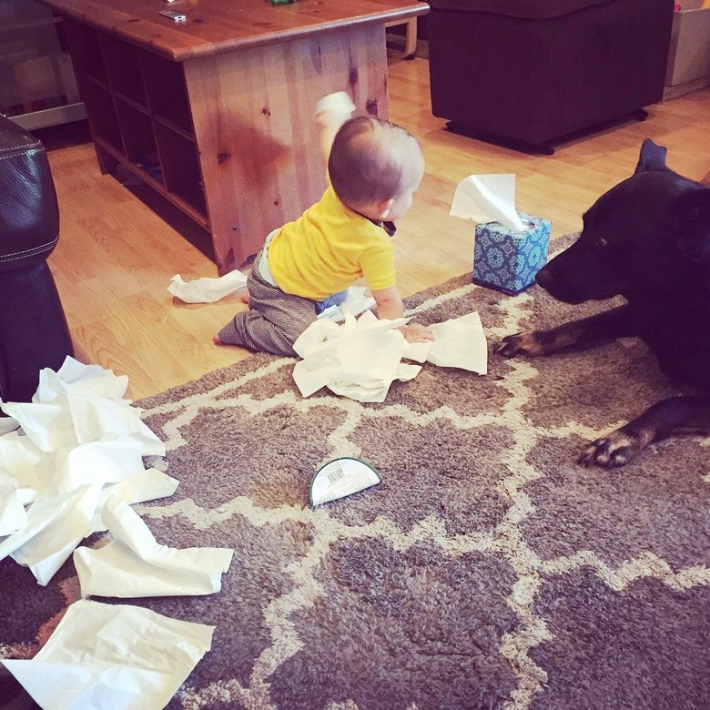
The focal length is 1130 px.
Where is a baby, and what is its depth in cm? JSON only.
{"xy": [335, 238], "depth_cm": 185.3}
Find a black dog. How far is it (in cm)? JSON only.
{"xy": [653, 288], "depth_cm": 168.5}
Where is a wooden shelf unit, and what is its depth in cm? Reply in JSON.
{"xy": [139, 115], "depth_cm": 261.7}
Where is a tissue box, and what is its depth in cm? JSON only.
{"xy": [510, 254], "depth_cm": 196.5}
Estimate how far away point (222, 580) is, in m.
1.485
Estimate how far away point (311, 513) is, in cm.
157.2
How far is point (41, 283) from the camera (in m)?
1.701
